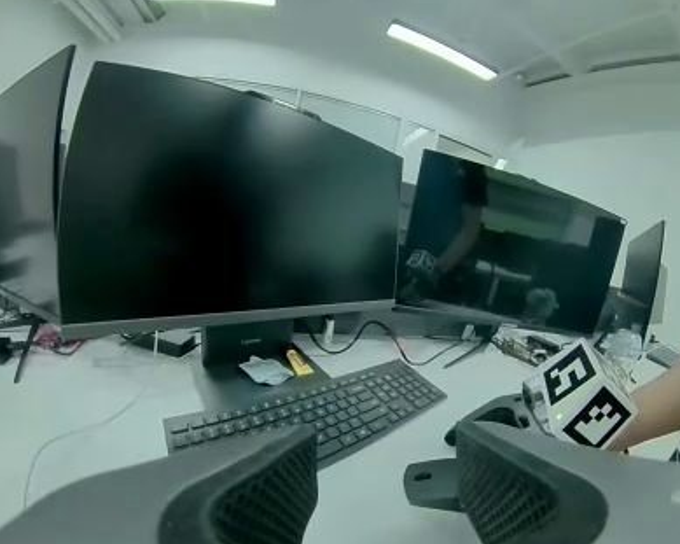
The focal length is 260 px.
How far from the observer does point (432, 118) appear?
2944mm

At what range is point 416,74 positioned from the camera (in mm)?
2781

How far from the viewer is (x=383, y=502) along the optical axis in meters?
0.222

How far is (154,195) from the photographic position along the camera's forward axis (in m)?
0.293

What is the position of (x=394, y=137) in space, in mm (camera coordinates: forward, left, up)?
(2947, -598, 1622)

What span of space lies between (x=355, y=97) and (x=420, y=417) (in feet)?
10.738

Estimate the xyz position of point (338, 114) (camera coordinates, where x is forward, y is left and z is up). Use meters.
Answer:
(2.793, 0.068, 1.773)

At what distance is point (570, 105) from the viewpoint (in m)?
2.244

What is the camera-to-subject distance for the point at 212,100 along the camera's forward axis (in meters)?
0.318

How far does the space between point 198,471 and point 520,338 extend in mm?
930

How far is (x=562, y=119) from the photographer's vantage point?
93.40 inches

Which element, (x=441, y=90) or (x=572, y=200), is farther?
(x=441, y=90)

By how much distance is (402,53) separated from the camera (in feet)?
8.821

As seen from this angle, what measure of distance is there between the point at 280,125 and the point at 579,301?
31.89 inches

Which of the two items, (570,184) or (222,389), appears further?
(570,184)

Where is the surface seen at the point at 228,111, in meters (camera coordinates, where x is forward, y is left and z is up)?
(0.332, 0.158, 0.219)

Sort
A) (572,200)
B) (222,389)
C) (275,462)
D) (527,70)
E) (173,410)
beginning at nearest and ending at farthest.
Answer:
(275,462)
(173,410)
(222,389)
(572,200)
(527,70)

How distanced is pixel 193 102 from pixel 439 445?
573mm

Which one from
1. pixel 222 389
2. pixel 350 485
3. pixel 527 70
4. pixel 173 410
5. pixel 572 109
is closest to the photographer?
pixel 350 485

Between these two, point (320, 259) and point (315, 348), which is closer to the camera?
point (320, 259)

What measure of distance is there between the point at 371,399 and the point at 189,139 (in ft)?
1.469

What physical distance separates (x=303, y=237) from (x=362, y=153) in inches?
7.89

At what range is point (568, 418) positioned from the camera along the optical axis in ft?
0.461
